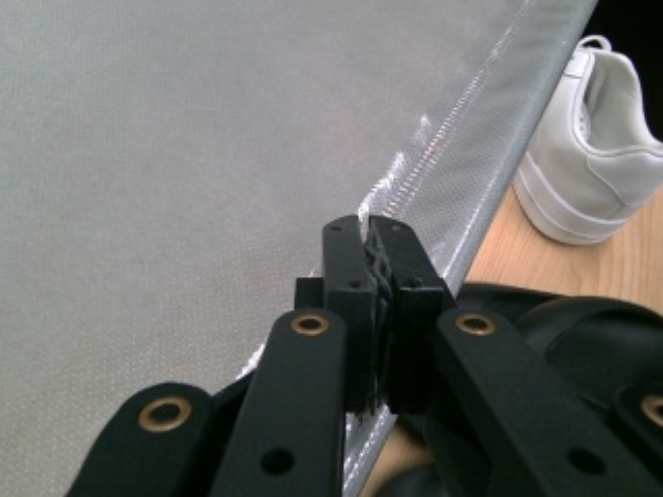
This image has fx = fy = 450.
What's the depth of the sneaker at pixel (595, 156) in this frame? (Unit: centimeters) I'd estimate 32.6 cm.
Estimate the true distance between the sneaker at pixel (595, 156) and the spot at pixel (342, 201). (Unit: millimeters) Approximately 246 mm.
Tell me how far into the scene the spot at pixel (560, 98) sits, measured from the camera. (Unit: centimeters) About 34.9 cm.
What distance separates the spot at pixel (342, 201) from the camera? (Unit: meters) Estimated at 0.171 m.
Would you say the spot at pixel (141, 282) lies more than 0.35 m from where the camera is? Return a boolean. False
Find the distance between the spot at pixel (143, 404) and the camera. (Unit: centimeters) Around 6.1 cm.
